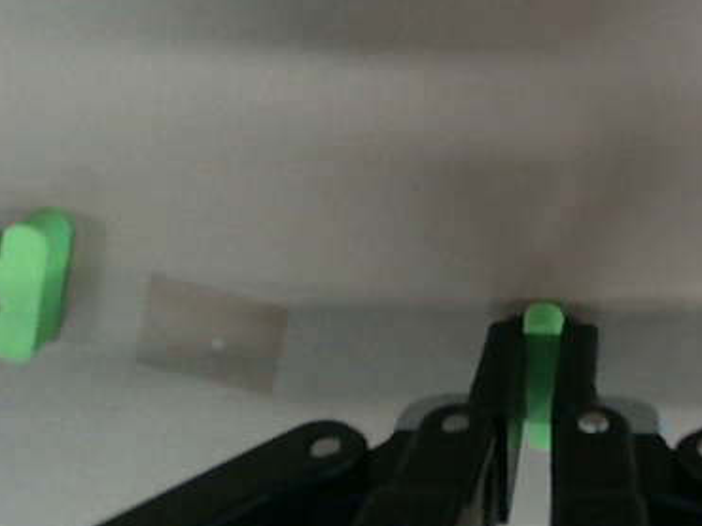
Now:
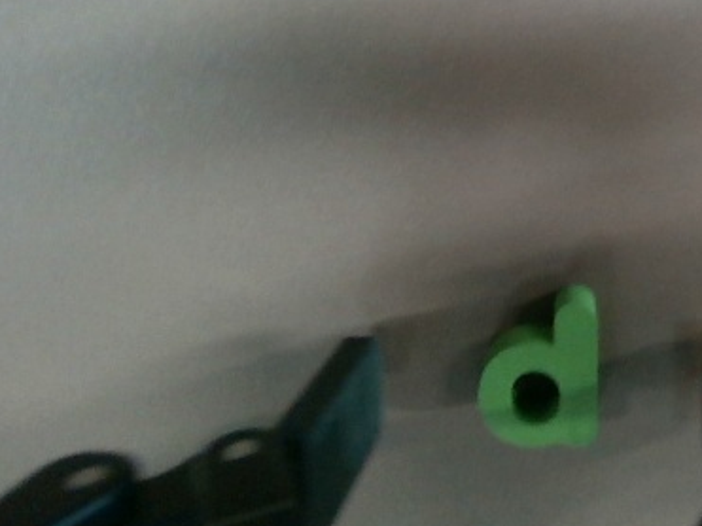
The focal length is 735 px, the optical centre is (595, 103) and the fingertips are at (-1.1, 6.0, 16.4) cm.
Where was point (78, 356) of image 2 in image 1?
out of view
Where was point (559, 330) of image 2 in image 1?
[5, 246]
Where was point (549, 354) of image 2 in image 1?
out of view
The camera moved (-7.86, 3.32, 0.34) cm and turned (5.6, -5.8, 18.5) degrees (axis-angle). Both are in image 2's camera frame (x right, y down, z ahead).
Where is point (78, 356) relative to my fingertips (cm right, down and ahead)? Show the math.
Same point in image 1: out of view, so can't triangulate
Depth ≈ 15.3 cm
Right of the camera = (x − centre x) × depth / focal length = (78 − 595) × 15.3 / 735 = -10.8 cm
Down from the camera = (y − centre y) × depth / focal length = (356 − 103) × 15.3 / 735 = 5.3 cm
Offset = (right, down, depth) − fingertips = (-10.8, 5.3, 15.3) − (-1.1, 6.0, 16.4) = (-9.7, -0.7, -1.1) cm
Between the fingers? no
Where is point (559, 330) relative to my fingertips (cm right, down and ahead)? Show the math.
Same point in image 1: (5, 246)
Lens distortion: small
Corrected for the turn = (5, 246) rotated by (-5.6, 5.8, -18.5) degrees = (182, 473)
Shift in x = 182 − 559 = -377 px
Pixels from centre = 182 − 595 = -413 px
Depth = (focal length × move right − pixels from centre × move ahead) / shift = (735 × (-7.86) − (-413) × 0.34) / (-377) = (-5777.1 − (-140.42)) / (-377) = -5636.68 / (-377) = 15.0 cm
Right of the camera = (x − centre x) × depth / focal length = (559 − 595) × 15.0 / 735 = -0.7 cm
Down from the camera = (y − centre y) × depth / focal length = (330 − 103) × 15.0 / 735 = 4.6 cm
Offset = (right, down, depth) − fingertips = (-0.7, 4.6, 15.0) − (-1.1, 6.0, 16.4) = (0.4, -1.4, -1.4) cm
Between the fingers? maybe
